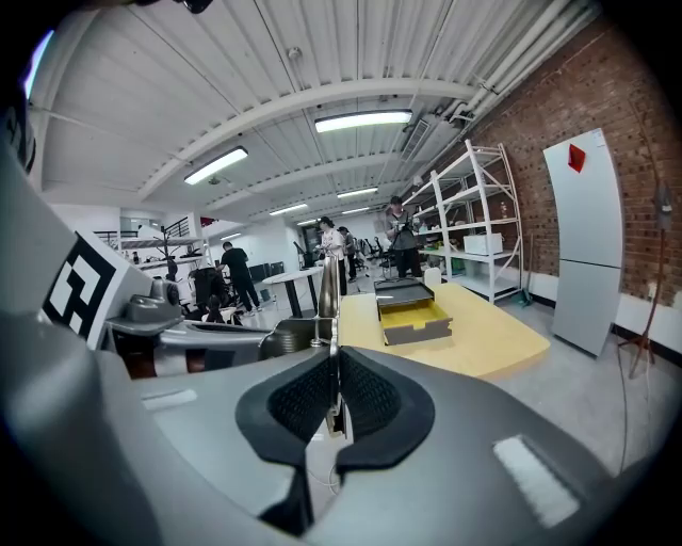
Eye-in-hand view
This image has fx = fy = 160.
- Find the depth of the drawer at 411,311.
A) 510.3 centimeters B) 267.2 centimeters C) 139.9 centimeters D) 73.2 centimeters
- C
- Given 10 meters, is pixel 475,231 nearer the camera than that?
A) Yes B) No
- A
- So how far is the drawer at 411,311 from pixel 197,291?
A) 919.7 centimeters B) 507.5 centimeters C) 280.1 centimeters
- A
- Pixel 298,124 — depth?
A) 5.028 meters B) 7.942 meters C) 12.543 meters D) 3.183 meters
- A
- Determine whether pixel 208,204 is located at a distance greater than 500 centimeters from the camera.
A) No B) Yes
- B
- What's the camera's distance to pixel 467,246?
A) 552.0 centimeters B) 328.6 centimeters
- A
